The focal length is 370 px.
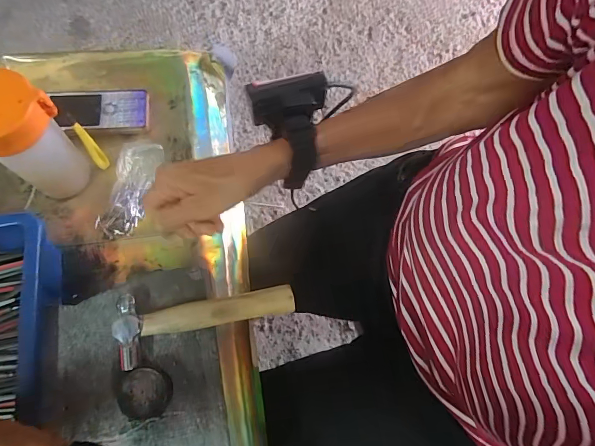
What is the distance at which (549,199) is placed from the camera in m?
0.210

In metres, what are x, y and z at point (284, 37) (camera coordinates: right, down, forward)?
(-0.048, -0.594, 1.209)

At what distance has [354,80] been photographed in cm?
116.8

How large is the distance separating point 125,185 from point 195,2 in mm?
1084

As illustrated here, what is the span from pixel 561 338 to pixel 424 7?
1378 millimetres

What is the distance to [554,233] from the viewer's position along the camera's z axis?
20.4 centimetres

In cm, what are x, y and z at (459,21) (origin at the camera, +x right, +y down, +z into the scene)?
(52.3, -65.7, 128.4)

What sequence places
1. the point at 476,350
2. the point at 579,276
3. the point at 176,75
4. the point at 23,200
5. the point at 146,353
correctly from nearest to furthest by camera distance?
the point at 579,276 → the point at 476,350 → the point at 146,353 → the point at 23,200 → the point at 176,75

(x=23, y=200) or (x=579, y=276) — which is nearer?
(x=579, y=276)

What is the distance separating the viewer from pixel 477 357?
0.263 meters

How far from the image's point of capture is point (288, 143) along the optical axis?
306mm

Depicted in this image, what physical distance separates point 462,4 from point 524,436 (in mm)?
1449

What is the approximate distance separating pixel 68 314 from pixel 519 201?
1.153 ft

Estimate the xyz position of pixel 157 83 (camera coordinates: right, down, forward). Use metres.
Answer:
(-0.178, -0.175, 0.459)

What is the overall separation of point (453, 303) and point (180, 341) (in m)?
0.224

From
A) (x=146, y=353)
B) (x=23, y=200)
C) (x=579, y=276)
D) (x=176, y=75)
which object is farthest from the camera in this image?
(x=176, y=75)

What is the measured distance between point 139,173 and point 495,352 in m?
0.374

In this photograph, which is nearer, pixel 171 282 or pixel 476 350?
pixel 476 350

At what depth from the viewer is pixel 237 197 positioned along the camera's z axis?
12.01 inches

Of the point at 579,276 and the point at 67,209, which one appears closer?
the point at 579,276

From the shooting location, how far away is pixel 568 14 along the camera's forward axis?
223mm

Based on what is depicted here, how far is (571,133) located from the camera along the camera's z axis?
0.199 metres

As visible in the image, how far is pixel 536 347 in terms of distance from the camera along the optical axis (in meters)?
0.217
